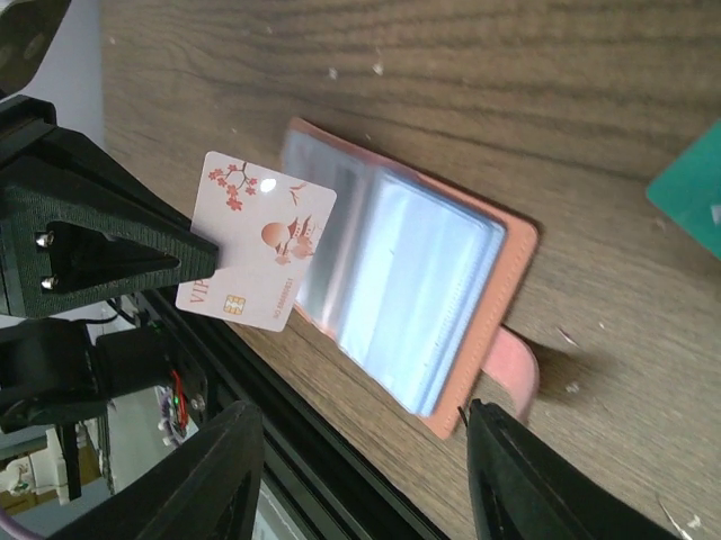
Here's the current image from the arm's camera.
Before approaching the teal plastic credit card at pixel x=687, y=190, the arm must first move 9.0 centimeters right and 4.0 centimeters up.
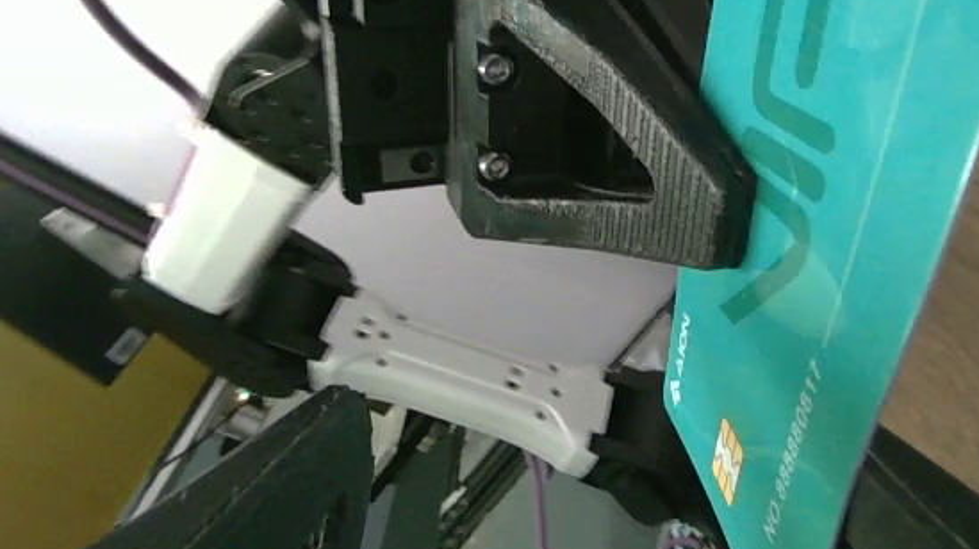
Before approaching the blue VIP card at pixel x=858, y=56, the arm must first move 3.0 centimeters right and 5.1 centimeters up.
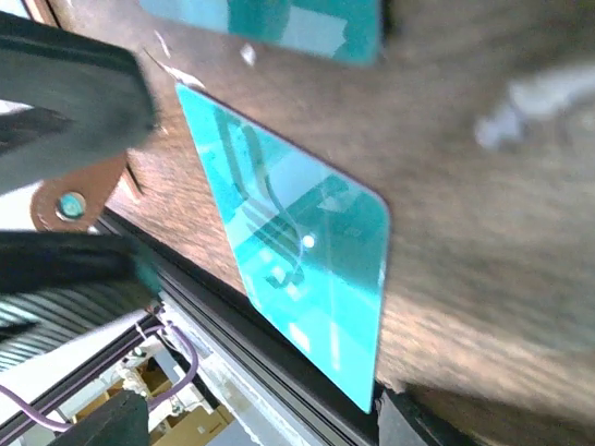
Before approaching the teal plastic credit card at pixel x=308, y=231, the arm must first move 0.8 centimeters right and 4.2 centimeters up.
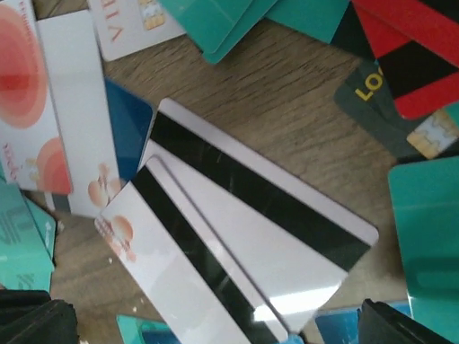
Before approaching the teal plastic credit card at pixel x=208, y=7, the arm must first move 0.3 centimeters left and 7.8 centimeters up.
